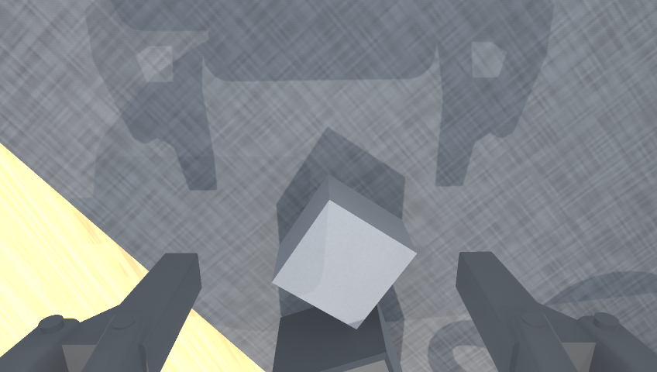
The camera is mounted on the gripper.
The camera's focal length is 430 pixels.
The distance separating pixel (49, 149) and the block @ (342, 253) is roughly 10.6cm.
The distance from the camera to the block @ (342, 253) is 13.2cm.
In this image, the depth of pixel (88, 246) is roughly 16.1cm.
